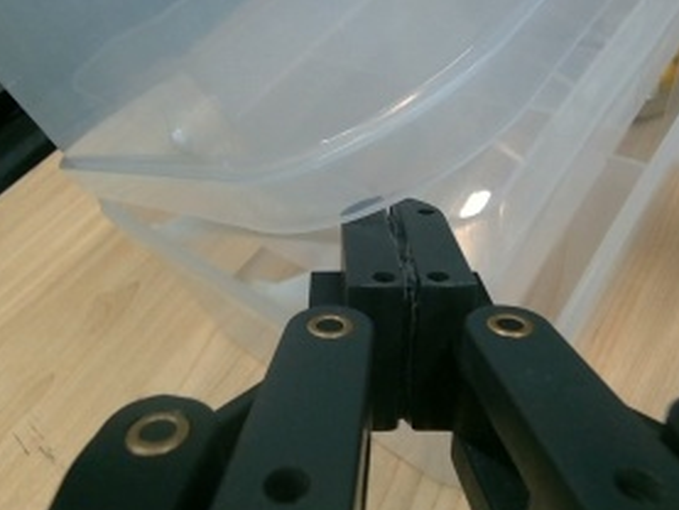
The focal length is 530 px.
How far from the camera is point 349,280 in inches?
3.42

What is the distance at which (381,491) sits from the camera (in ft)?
0.703

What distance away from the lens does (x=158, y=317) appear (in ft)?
0.982

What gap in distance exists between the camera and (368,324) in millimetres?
78

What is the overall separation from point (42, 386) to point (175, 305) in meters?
0.081

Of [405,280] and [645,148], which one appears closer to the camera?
[405,280]

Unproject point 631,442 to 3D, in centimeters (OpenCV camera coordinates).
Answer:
(3.0, 1.9, 5.4)

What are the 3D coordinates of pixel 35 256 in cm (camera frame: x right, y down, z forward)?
(-20.3, 0.1, 35.8)

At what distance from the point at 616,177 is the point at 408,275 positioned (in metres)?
0.237

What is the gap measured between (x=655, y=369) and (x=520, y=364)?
7.41 inches

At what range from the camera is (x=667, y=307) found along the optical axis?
232 mm

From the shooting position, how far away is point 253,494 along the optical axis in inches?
1.97

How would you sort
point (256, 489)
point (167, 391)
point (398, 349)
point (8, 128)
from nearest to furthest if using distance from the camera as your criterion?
point (256, 489) < point (398, 349) < point (167, 391) < point (8, 128)

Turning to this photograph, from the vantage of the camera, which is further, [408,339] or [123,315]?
[123,315]

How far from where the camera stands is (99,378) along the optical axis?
0.930 ft

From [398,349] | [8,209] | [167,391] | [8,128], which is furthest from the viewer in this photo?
[8,128]

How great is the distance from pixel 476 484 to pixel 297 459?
0.113 feet

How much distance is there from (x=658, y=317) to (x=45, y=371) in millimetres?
311

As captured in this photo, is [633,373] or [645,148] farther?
[645,148]

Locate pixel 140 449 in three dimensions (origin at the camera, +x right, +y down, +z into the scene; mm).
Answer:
(-21, 21, 57)

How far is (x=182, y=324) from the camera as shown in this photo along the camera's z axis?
0.957ft

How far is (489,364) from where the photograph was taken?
0.068m

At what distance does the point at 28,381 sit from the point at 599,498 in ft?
1.039
